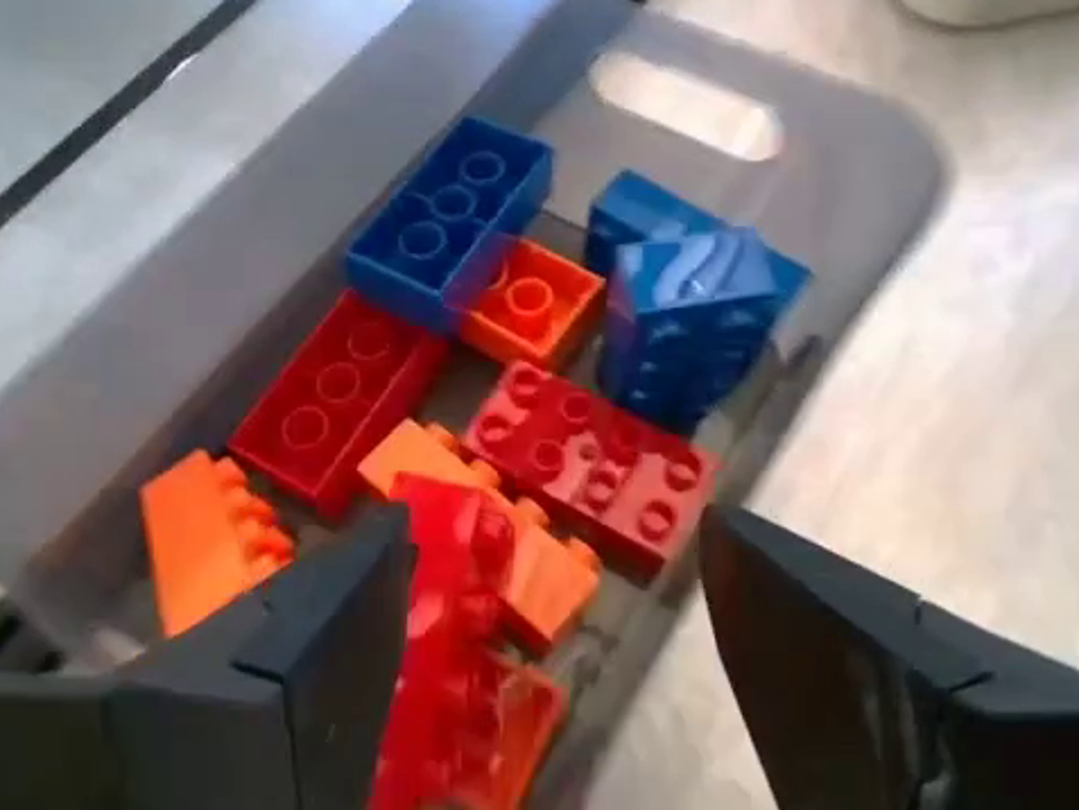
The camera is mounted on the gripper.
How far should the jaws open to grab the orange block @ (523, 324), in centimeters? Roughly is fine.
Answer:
Something like 3 cm.
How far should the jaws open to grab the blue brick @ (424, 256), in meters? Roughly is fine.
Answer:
Somewhere near 0.03 m.
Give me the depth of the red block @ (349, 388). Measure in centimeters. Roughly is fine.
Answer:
I'd say 21 cm.
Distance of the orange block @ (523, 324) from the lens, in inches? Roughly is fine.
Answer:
It's 8 in away.
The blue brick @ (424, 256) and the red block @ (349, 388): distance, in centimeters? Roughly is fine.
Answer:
I'd say 4 cm.
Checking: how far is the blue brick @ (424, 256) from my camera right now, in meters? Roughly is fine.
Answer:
Somewhere near 0.20 m.
